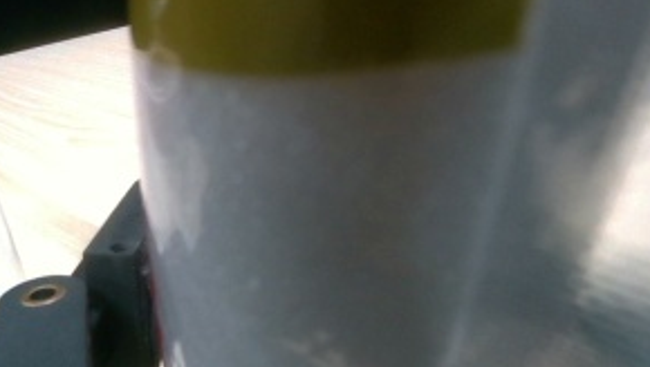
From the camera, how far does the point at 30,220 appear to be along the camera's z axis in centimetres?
24.4

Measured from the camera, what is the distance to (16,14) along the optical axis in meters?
0.59

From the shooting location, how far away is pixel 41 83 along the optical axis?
1.436 ft

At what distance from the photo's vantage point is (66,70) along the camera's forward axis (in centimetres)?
47.5

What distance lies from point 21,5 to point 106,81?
274mm

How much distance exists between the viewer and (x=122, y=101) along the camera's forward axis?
1.307ft

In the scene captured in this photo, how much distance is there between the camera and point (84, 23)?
2.155ft

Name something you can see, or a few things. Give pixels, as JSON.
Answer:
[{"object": "pouch", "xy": [420, 182]}]

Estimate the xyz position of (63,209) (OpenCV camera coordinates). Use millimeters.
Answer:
(-144, 14, 253)

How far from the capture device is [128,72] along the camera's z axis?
46.9cm

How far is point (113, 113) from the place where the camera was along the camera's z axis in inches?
14.77

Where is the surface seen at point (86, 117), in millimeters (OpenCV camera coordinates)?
(-190, -53, 366)
